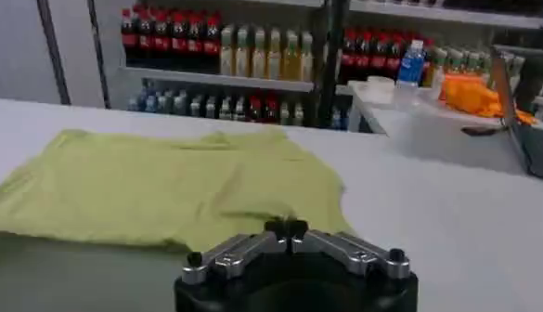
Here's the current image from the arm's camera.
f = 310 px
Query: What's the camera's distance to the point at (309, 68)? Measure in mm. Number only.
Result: 1387
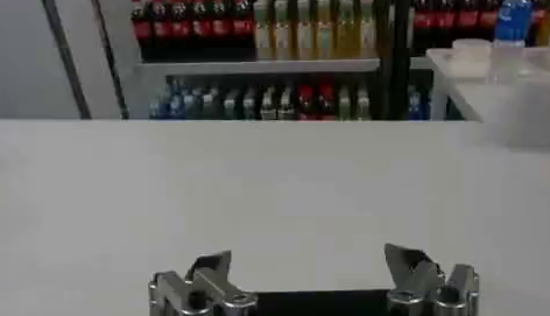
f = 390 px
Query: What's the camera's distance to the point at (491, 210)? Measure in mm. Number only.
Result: 421
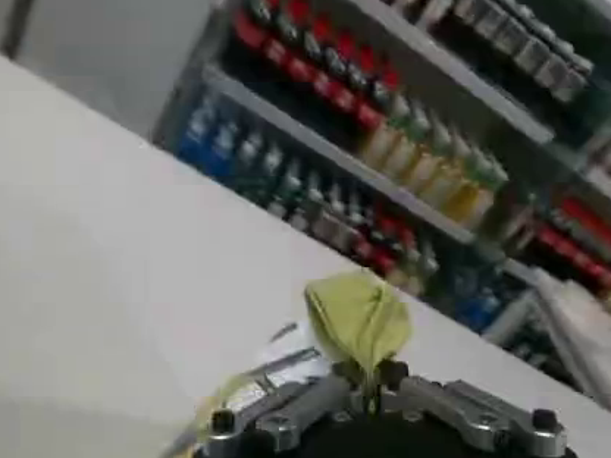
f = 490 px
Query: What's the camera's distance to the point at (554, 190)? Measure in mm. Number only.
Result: 1235
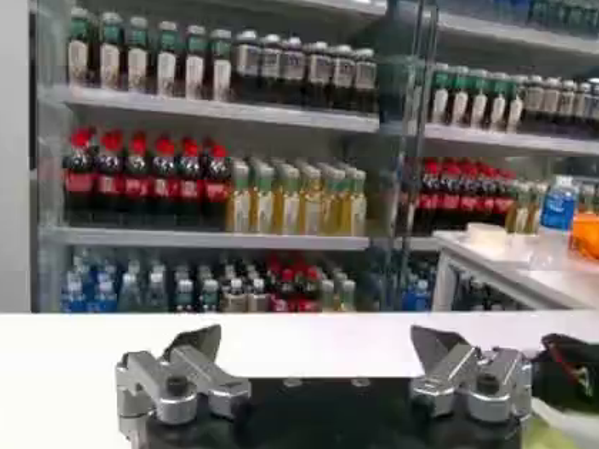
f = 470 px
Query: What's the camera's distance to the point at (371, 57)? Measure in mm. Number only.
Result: 1399
